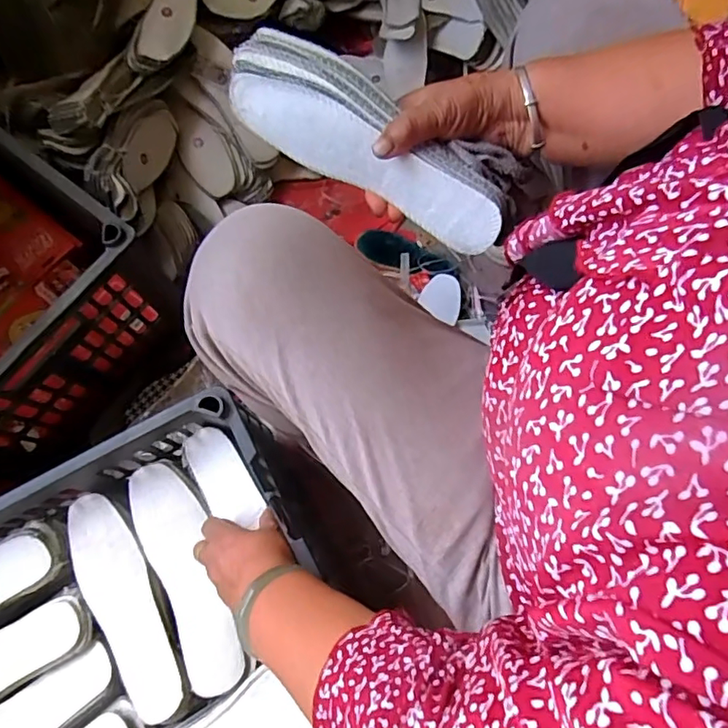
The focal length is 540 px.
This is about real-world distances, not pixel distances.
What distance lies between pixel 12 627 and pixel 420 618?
0.460 metres

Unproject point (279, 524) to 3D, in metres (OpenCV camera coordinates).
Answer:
(-0.079, 0.150, 0.509)

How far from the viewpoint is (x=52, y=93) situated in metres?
0.788

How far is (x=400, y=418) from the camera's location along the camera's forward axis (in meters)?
0.353

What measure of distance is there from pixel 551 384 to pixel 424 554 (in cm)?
18.9

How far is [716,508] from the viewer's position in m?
0.147

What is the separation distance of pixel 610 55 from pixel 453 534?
34.4 cm

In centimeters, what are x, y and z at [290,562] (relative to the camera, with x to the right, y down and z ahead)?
(-6.3, 17.0, 46.8)

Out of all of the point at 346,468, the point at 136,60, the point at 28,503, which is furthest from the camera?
the point at 136,60

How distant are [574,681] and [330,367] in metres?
0.219

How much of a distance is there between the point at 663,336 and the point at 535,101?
10.10 inches

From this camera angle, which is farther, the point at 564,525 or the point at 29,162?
the point at 29,162

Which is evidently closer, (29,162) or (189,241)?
(29,162)

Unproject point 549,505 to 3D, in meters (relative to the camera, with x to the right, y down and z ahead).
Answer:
(0.072, 0.055, 0.212)

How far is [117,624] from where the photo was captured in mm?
556

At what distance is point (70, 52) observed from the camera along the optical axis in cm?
90.8

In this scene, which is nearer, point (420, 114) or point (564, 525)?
point (564, 525)

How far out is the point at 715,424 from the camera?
0.162 metres

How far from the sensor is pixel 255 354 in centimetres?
36.4

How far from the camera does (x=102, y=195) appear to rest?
0.705 meters

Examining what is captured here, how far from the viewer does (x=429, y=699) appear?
269 millimetres

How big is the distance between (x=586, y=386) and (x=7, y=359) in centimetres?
58.8

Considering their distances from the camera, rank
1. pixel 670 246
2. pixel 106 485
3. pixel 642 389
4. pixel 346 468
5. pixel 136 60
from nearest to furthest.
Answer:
pixel 642 389 → pixel 670 246 → pixel 346 468 → pixel 106 485 → pixel 136 60
